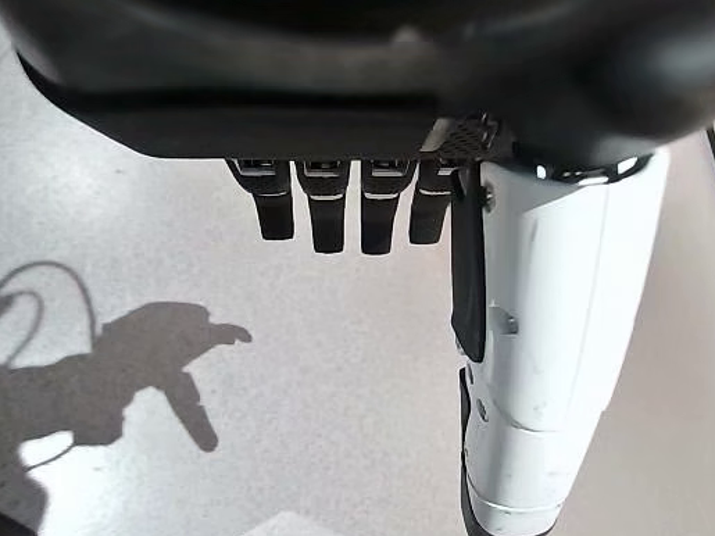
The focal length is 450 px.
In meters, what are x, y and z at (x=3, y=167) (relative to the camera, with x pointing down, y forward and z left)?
(-0.101, 0.454, 0.357)

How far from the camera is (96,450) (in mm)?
414

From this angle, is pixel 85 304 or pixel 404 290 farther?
pixel 404 290

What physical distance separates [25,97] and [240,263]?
28.7 centimetres

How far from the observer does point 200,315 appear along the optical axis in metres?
0.508

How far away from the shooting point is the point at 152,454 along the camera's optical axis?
435 mm

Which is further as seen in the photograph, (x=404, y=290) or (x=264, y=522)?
(x=404, y=290)

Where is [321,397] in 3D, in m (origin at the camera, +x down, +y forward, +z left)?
(0.161, 0.550, 0.045)

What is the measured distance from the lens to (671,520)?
78.3cm

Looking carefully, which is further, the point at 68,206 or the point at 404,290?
the point at 404,290

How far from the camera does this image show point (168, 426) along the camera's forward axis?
45.2cm

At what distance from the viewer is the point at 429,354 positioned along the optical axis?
658 millimetres

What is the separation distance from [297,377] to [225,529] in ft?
0.571

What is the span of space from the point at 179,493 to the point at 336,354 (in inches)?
9.22

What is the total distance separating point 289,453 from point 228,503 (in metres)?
0.081

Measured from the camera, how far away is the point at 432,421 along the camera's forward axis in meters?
0.616

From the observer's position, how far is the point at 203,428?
0.468 m

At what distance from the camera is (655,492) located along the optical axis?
0.785 meters

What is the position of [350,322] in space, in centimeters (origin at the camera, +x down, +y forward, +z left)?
(7.6, 61.1, 1.0)

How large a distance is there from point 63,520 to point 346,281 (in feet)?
1.310

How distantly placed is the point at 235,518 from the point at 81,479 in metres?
0.150
